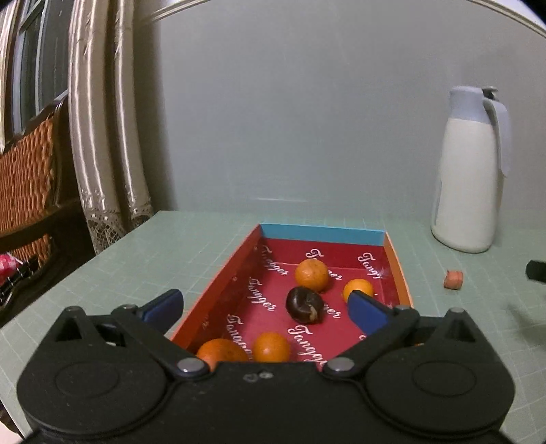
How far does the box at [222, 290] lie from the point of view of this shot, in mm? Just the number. 232
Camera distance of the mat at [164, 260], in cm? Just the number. 37.2
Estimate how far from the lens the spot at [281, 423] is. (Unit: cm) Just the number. 4.1
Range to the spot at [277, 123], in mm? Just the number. 491
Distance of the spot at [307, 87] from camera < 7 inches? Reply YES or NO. NO
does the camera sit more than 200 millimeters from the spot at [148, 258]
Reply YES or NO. YES
